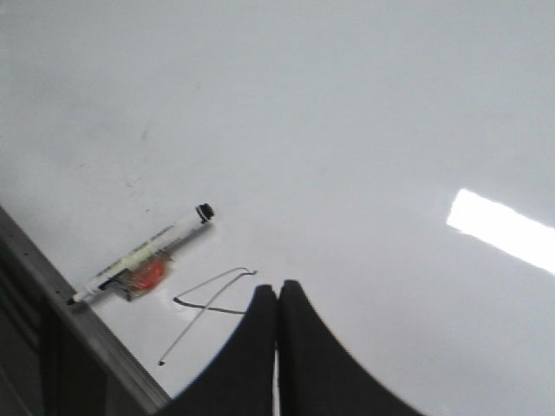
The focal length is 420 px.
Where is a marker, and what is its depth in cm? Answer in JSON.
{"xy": [168, 238], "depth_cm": 34.4}
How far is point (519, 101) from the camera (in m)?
0.321
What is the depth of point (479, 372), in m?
0.262
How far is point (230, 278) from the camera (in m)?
0.338
